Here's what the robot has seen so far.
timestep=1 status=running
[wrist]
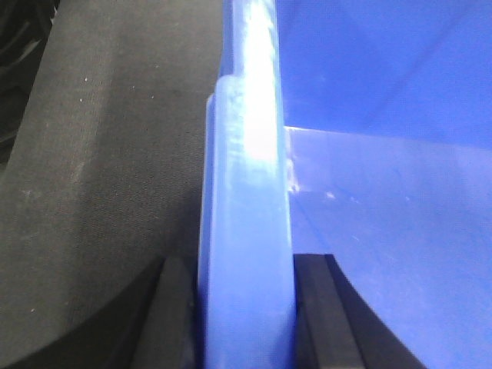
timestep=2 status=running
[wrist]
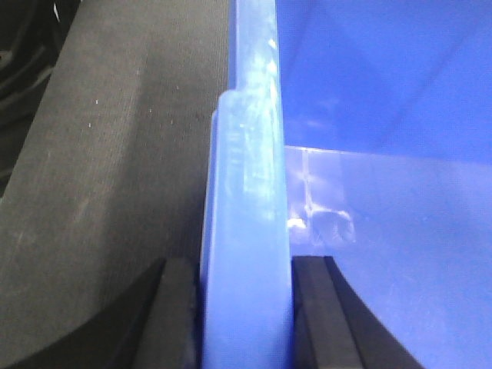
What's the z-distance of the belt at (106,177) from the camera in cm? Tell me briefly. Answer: 32.6 centimetres or so.
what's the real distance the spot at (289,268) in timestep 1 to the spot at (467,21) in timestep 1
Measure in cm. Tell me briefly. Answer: Just about 20.4 centimetres.
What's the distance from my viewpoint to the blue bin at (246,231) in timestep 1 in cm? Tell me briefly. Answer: The depth is 8.9 centimetres.
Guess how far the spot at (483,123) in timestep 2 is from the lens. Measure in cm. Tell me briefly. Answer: The depth is 29.7 centimetres.
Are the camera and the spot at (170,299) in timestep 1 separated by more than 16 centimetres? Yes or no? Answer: no
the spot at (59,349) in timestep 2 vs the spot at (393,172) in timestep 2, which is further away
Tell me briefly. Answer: The spot at (393,172) in timestep 2 is further.
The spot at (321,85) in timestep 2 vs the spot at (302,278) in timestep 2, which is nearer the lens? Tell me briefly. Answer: It looks like the spot at (302,278) in timestep 2 is nearer.
